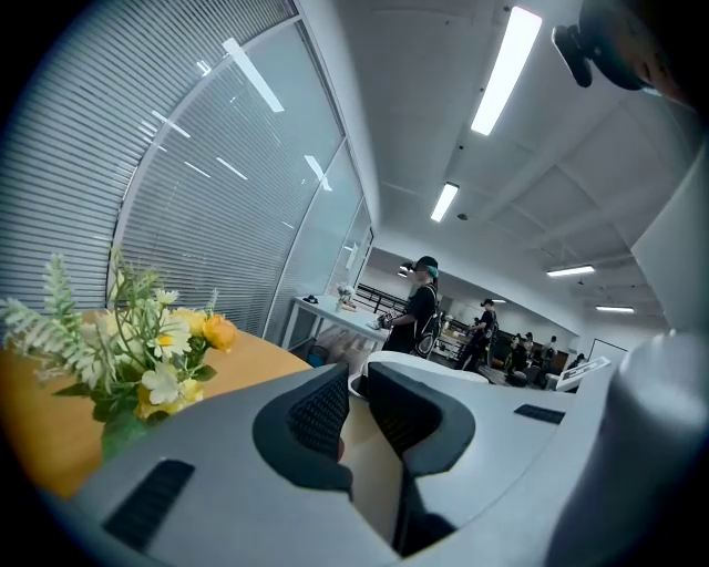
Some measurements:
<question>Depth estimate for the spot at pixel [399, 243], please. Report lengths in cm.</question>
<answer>Approx. 418.3cm.</answer>
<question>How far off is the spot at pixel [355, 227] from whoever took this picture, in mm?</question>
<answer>Approx. 2442mm.</answer>
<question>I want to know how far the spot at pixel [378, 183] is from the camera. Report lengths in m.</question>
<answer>Approx. 2.608m.</answer>
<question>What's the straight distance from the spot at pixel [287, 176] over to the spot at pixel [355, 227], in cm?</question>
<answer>Approx. 159.3cm.</answer>
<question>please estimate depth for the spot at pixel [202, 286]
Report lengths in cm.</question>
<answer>Approx. 66.6cm.</answer>
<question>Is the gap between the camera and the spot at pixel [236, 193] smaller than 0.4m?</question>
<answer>No.</answer>
